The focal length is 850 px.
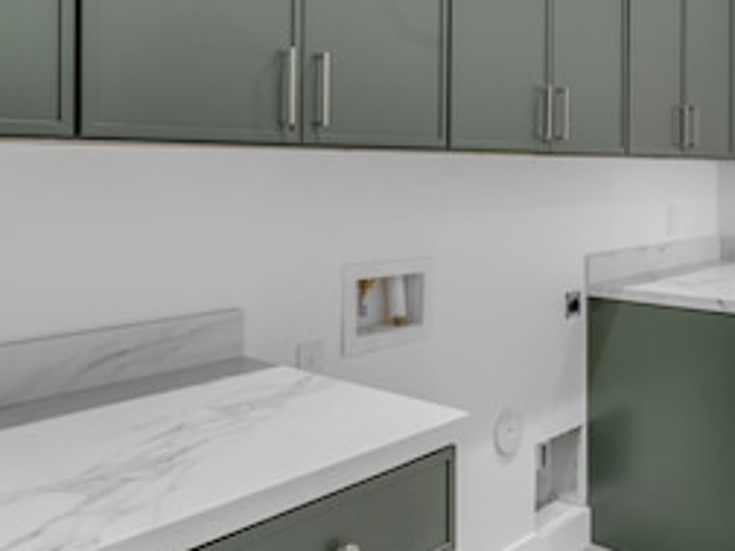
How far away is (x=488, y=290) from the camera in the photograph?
2.56 m

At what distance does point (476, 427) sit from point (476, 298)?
0.38 metres

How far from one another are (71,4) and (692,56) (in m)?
2.14

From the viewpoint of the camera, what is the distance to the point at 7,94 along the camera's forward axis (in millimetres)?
1209

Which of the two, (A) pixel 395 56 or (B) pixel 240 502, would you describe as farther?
(A) pixel 395 56

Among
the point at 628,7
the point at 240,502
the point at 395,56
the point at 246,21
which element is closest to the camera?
the point at 240,502

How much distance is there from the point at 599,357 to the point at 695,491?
52 centimetres

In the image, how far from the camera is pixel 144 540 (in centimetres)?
108

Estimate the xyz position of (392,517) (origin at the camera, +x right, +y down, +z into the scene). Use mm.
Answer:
(47, 373, 1414)

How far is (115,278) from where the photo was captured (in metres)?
1.73

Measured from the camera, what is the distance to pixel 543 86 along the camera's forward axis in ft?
6.88

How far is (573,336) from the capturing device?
9.60 feet

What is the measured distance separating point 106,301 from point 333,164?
2.11 feet

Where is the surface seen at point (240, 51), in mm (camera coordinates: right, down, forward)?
(-212, -387, 1440)

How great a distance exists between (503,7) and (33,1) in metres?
1.12

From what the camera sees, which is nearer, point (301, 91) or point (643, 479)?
point (301, 91)

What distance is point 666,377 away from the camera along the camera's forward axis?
2.79 metres

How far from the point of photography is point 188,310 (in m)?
1.85

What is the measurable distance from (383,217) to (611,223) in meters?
1.19

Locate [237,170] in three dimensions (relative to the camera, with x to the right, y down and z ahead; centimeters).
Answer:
(-28, -24, 191)

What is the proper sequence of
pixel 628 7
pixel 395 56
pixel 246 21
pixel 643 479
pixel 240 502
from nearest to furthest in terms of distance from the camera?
pixel 240 502, pixel 246 21, pixel 395 56, pixel 628 7, pixel 643 479

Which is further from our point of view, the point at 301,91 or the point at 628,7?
the point at 628,7

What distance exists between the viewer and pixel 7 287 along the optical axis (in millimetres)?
1584
